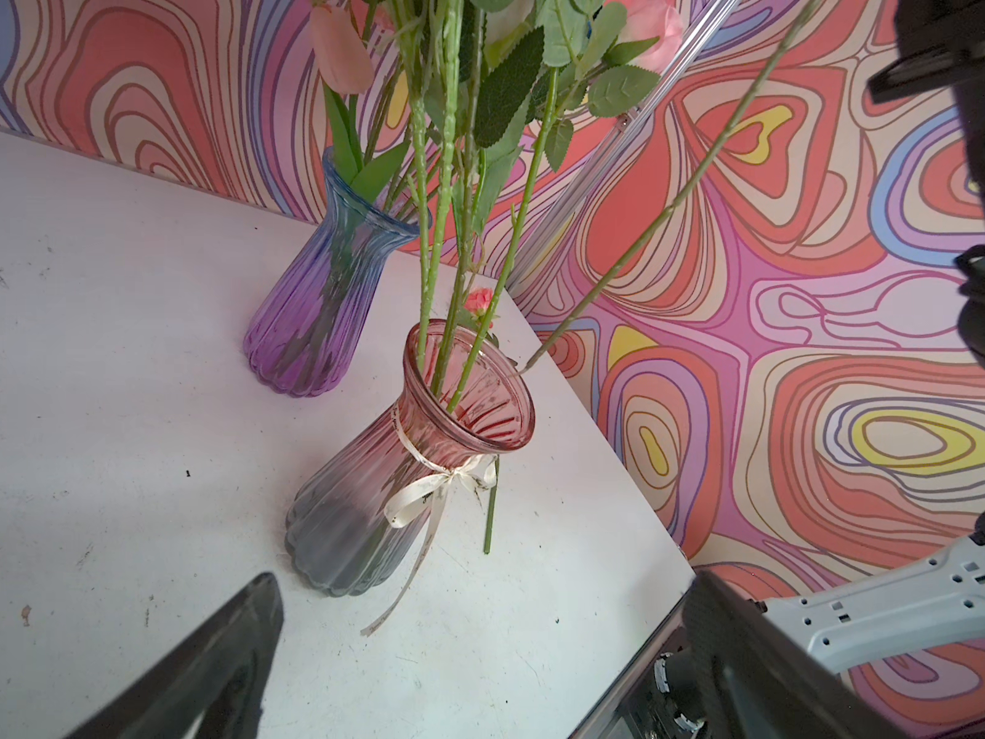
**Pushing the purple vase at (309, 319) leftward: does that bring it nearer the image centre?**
no

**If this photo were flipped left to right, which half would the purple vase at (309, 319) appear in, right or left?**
right

